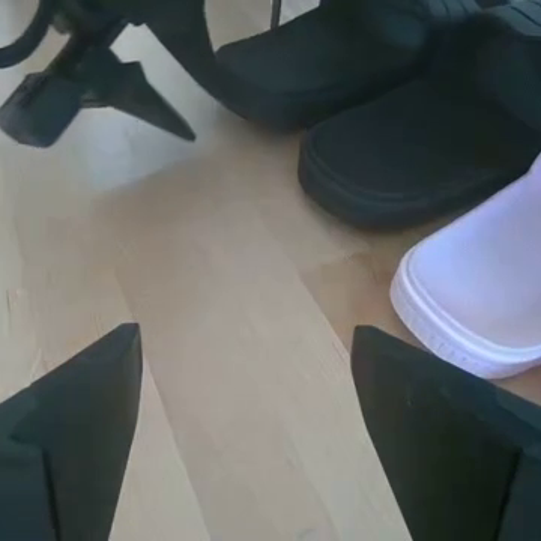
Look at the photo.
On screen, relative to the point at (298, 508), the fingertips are higher.
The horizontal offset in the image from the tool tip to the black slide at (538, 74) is 7.7 inches right.
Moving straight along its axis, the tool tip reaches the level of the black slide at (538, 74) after 8.9 inches.
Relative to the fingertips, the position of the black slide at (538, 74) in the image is higher.
